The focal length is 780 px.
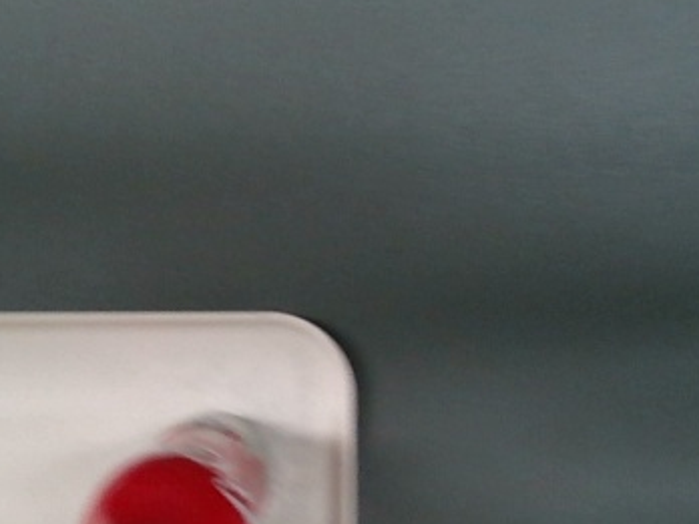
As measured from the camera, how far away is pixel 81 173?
33.8 cm

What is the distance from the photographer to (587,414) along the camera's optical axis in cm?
34.3

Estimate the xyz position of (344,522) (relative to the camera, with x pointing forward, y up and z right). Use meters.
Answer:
(0.330, -0.114, -0.002)

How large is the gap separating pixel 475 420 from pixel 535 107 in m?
0.139

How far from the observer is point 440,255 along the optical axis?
345mm

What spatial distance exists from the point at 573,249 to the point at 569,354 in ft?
0.149

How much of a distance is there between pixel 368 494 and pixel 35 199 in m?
0.197

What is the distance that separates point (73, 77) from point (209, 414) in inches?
6.37

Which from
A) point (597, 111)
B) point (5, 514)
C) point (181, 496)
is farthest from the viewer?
point (597, 111)

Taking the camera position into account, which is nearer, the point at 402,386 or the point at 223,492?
the point at 223,492

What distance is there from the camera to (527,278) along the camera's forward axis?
0.347m

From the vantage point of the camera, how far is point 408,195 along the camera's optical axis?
0.347 meters

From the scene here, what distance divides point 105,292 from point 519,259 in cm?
18.2

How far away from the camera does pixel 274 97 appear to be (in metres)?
0.347

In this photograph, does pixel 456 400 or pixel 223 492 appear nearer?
pixel 223 492

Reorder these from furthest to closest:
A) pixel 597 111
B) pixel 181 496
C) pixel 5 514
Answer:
pixel 597 111 → pixel 5 514 → pixel 181 496

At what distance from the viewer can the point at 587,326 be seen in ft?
1.138

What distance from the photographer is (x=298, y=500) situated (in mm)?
331

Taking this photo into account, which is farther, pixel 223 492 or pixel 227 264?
pixel 227 264

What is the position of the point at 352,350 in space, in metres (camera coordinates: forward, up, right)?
(0.339, -0.039, 0.001)

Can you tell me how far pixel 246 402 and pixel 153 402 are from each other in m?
0.041

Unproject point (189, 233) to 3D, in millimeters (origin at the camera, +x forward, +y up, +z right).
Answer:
(339, 12, -71)

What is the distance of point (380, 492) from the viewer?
0.334m
